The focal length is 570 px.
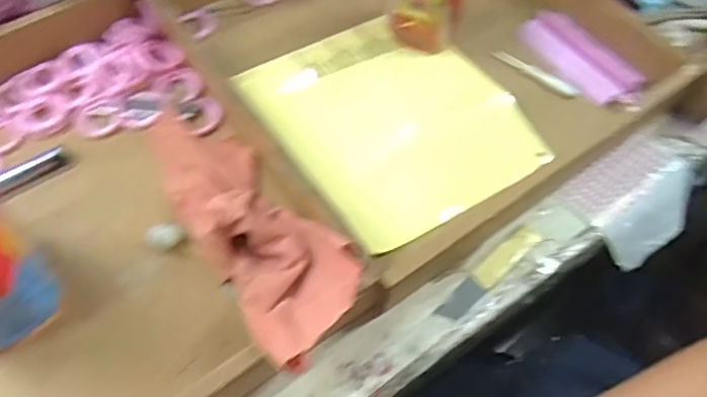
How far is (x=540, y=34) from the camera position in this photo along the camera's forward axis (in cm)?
55.7

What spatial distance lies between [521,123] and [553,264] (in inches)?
5.22

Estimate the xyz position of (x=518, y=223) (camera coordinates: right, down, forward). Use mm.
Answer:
(134, 20, 461)

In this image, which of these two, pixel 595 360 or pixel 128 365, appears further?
pixel 595 360

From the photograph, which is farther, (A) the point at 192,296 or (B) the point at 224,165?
(B) the point at 224,165

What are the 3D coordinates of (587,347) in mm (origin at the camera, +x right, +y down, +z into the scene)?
(203, 130, 493)

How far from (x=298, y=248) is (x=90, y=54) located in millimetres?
284

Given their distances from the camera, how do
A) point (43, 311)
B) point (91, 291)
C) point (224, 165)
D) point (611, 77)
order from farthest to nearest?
1. point (611, 77)
2. point (224, 165)
3. point (91, 291)
4. point (43, 311)

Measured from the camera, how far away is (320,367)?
40.1 cm

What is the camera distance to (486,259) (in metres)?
0.45

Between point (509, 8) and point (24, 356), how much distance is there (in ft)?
1.78

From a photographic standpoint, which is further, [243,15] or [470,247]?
[243,15]

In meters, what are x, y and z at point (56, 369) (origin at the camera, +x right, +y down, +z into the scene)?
(-0.208, 0.119, 0.397)

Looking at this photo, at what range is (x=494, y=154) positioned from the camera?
50.4cm

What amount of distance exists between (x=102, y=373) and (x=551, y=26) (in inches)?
19.45

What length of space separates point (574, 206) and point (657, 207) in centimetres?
7.4

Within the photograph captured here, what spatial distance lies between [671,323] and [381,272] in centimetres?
86.2

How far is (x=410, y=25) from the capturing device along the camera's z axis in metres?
0.53

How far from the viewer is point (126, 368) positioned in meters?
0.40

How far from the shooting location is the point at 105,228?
1.467 feet

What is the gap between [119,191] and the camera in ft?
1.51

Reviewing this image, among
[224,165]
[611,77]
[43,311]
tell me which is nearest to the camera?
[43,311]

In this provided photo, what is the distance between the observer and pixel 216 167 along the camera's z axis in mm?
470
